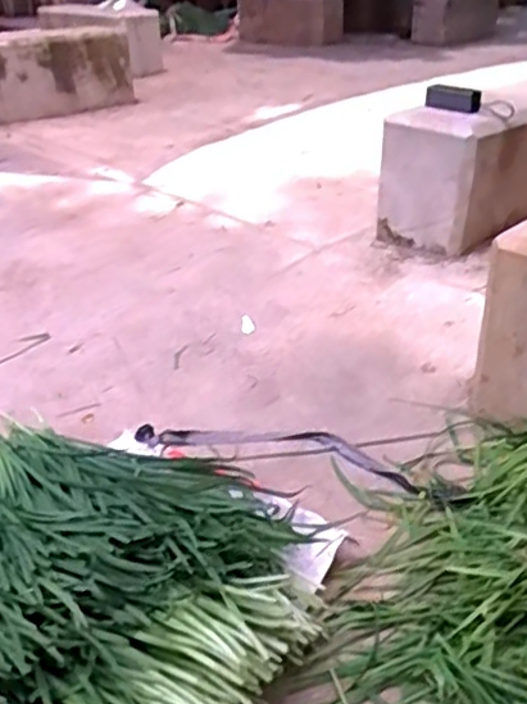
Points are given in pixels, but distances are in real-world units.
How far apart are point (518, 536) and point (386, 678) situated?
228 mm

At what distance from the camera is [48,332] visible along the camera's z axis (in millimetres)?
1420

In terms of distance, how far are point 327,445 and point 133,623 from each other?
0.472 metres

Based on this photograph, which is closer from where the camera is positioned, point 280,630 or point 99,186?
point 280,630

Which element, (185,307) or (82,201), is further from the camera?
(82,201)

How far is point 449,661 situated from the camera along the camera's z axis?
75.5cm

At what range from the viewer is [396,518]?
0.977m

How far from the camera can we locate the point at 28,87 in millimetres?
2558

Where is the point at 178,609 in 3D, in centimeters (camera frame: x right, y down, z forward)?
(-7.9, 24.1, 70.3)

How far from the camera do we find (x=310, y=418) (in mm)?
1178

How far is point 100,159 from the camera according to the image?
2312 mm

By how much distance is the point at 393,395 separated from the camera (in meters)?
1.220

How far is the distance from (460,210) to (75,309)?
82.7cm

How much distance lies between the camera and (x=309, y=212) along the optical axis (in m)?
1.947

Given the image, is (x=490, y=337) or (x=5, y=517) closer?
(x=5, y=517)

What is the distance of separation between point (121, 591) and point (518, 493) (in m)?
0.496

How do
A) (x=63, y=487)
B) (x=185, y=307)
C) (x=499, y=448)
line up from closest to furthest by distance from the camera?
(x=63, y=487), (x=499, y=448), (x=185, y=307)

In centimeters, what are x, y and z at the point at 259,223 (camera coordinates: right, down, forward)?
(-0.9, -32.1, 187.2)

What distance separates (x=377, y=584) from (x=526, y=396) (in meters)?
0.378

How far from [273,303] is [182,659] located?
2.954 ft

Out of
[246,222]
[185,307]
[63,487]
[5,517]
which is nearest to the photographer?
[5,517]

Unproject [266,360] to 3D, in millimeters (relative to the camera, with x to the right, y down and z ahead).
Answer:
(5, 16, 1323)

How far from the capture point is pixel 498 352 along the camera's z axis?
1082mm
